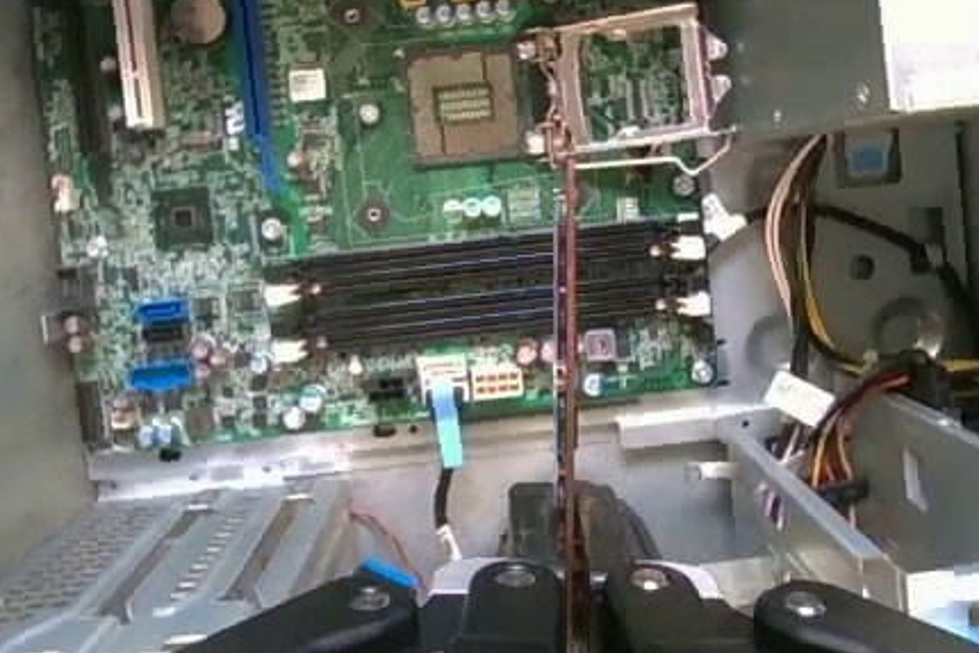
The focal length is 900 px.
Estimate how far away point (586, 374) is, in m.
0.34
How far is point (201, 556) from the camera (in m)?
0.28
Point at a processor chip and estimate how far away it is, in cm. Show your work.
Pixel: (461, 89)
Opposite edges: (459, 53), (469, 159)
Span in the image = √((469 − 459)² + (159 − 53)²) = 106 px
True span ≈ 4.0 cm
Distance from the camera = focal length × true span / span in the image = 900 × 4.0 / 106 = 34.0 cm
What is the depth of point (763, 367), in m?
0.36
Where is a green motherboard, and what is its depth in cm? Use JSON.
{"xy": [308, 226], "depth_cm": 34.2}
